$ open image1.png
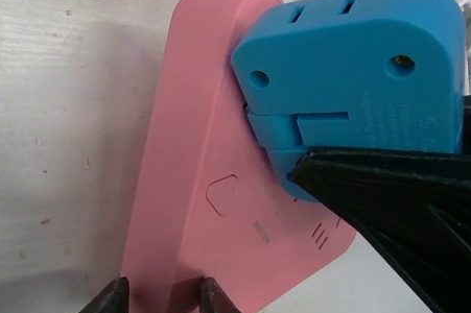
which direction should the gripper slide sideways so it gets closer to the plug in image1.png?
right
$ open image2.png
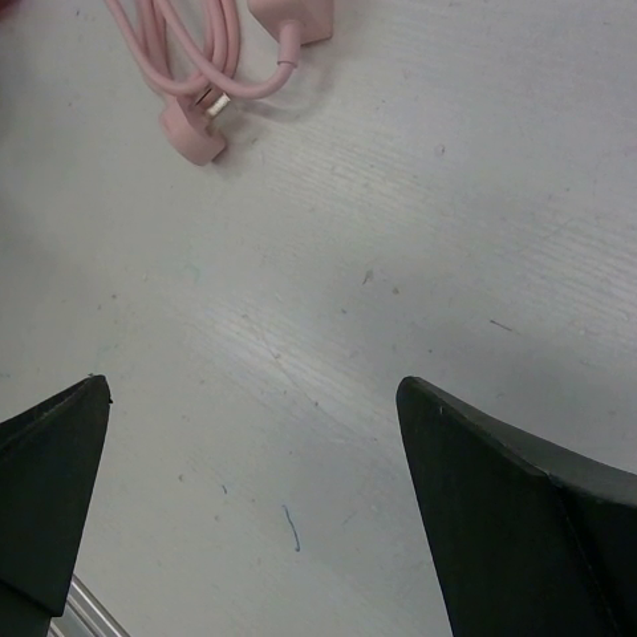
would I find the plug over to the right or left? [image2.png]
left
